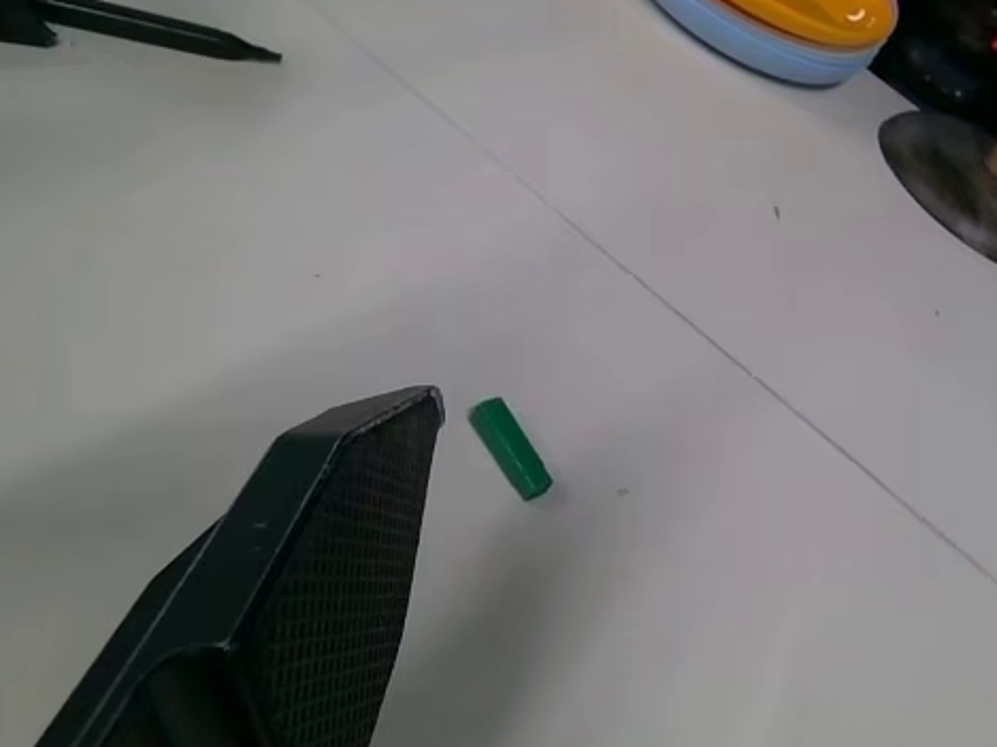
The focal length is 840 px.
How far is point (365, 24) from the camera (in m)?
0.408
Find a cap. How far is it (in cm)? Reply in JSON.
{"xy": [512, 447], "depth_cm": 25.8}
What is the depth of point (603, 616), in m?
0.240
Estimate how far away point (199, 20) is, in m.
0.352
